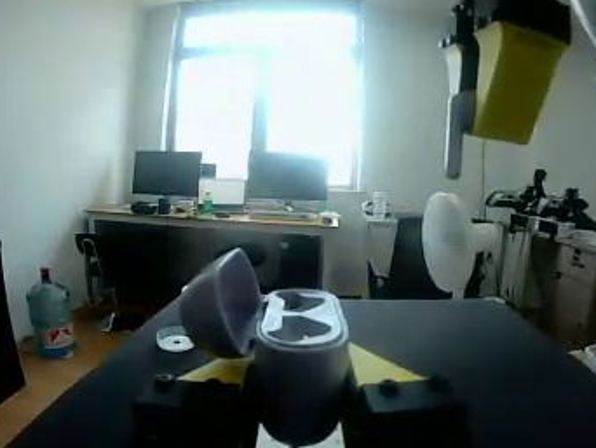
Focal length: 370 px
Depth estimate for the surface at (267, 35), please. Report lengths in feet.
9.0 ft.

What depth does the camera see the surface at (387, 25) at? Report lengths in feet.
8.6 ft.

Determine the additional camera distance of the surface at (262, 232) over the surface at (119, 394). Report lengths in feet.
6.6 ft.

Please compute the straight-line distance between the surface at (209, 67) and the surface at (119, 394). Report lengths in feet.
9.8 ft.

